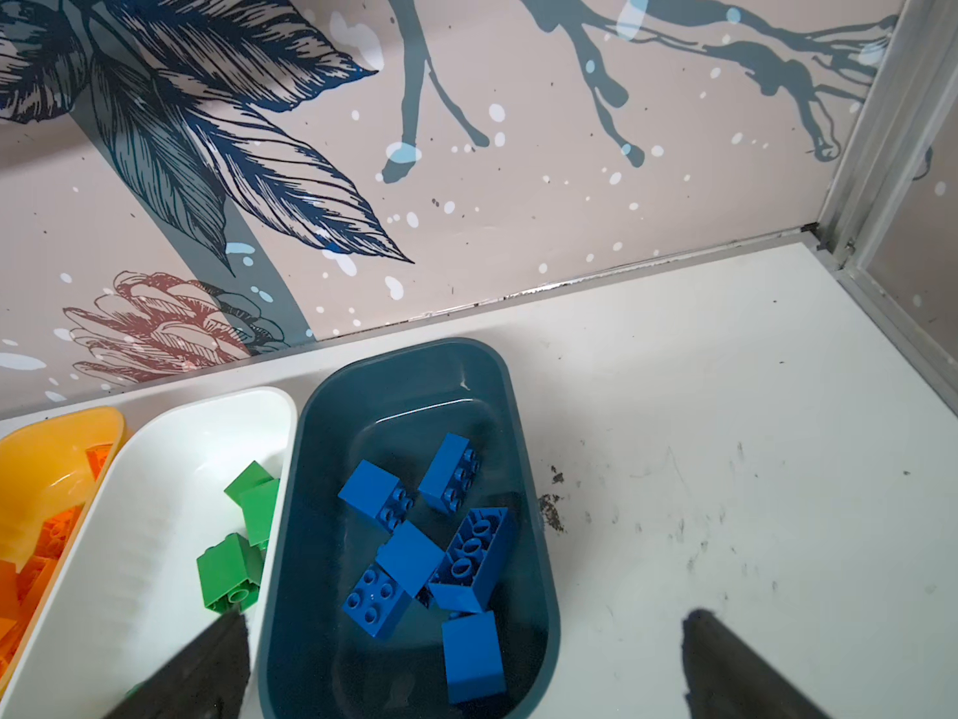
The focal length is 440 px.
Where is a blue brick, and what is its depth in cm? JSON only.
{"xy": [470, 633], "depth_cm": 25.0}
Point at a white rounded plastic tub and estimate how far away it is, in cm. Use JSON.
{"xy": [125, 608], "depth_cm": 32.8}
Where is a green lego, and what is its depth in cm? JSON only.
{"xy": [228, 565], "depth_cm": 31.0}
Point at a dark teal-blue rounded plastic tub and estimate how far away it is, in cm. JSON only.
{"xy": [353, 692], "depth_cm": 27.3}
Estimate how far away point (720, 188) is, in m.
0.418
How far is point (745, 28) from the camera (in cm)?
32.9
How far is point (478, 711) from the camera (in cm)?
24.7
